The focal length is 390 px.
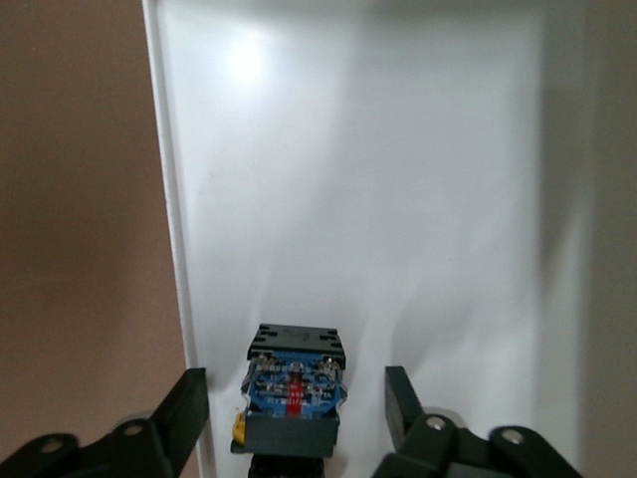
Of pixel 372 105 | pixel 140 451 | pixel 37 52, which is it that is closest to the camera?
pixel 140 451

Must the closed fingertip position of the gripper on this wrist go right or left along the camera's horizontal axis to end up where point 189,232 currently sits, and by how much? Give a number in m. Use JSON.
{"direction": "left", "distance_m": 0.041}

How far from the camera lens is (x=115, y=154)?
211mm

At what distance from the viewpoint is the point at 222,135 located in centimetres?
14.9

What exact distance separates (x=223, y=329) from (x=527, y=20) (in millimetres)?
172

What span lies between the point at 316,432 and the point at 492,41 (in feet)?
0.529

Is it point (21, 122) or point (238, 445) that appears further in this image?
point (21, 122)

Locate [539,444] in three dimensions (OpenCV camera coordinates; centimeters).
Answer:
(5.6, 5.2, 9.8)

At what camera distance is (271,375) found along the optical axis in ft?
0.441

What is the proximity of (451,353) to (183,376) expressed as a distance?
11.2cm

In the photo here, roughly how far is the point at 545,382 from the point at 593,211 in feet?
0.258

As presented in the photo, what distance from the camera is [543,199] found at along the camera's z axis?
0.525 ft

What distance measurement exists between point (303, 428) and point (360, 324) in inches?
1.93

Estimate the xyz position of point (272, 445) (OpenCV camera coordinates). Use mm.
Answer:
(-17, 71, 133)

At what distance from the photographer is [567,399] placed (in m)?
0.174

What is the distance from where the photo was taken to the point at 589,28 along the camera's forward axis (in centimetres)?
15.1

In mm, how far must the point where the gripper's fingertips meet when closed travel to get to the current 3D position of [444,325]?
68

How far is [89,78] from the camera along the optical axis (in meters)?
0.206

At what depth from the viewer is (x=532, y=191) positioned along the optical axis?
0.158 metres

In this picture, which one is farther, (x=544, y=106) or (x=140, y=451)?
(x=544, y=106)

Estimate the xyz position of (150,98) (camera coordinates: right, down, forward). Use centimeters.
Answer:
(-9.2, -7.8, 20.8)

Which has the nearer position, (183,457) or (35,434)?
(183,457)

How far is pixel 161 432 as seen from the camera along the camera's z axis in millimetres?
115

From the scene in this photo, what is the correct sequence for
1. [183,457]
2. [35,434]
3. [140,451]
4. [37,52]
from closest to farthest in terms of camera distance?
[140,451] → [183,457] → [37,52] → [35,434]

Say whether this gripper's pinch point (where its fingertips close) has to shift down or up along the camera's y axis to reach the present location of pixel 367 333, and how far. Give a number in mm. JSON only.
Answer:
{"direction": "up", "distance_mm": 20}

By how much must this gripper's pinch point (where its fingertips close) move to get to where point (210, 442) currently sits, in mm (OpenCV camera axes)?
(-37, 28, 2)

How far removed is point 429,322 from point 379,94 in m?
0.097
